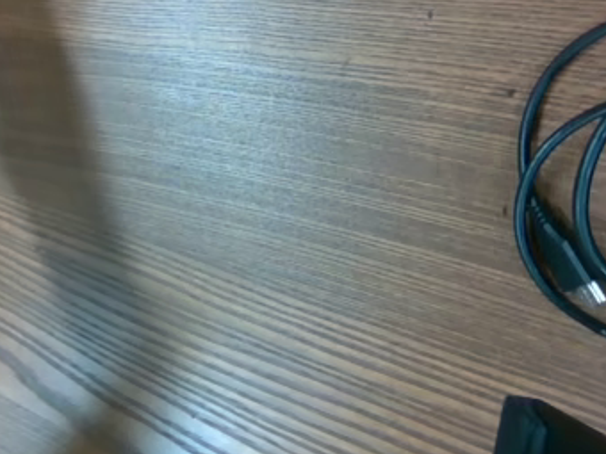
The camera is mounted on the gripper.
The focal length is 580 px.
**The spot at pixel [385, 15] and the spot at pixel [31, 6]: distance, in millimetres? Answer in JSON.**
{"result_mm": 268}

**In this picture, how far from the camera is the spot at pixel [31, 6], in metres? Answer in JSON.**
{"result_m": 0.405}

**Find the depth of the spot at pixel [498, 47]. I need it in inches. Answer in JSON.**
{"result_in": 11.6}

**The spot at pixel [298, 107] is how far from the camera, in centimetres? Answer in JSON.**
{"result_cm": 33.2}

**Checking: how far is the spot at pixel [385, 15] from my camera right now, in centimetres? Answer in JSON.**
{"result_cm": 31.4}

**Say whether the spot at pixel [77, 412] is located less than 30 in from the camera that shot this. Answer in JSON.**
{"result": true}

